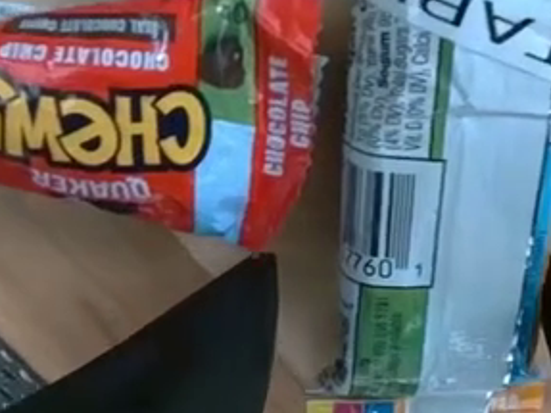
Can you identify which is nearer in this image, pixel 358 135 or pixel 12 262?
pixel 358 135

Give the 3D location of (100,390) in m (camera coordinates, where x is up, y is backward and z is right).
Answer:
(-0.018, -0.064, -0.017)

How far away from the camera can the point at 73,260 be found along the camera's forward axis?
12.1 centimetres

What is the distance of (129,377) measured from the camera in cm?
6.6

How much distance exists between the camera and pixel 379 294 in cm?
8.9

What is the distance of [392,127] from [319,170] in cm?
2.8

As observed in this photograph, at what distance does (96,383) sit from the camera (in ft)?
0.215

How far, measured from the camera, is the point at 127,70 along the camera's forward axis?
0.275ft

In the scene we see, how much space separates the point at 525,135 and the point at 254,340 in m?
0.046

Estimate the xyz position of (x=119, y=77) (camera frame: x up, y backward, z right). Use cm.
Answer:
(1.7, -8.4, -2.0)

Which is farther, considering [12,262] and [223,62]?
[12,262]

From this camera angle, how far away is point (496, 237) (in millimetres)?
85

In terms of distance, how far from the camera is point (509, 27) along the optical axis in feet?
0.246

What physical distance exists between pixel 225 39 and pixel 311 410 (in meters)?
0.059

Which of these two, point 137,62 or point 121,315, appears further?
point 121,315

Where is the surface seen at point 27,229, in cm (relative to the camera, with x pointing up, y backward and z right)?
(-0.4, -12.1, -4.5)

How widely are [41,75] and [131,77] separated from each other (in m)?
0.011

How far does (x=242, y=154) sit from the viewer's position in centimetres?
8.8

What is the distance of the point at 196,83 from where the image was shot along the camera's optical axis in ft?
0.278

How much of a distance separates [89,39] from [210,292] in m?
0.037

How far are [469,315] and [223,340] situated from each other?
0.121ft
